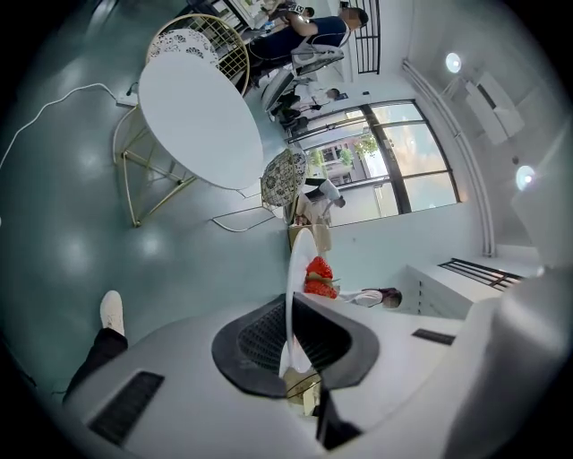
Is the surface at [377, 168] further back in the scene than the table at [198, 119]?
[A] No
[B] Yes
[B]

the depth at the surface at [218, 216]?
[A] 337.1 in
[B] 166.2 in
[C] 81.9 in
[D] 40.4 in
[D]

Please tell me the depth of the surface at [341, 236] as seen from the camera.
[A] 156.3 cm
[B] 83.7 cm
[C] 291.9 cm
[C]

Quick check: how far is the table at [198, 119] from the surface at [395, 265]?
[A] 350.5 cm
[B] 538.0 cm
[A]

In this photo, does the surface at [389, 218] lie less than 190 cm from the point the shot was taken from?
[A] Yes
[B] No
[B]

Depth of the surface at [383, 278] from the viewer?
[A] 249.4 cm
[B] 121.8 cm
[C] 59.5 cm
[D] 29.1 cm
[A]

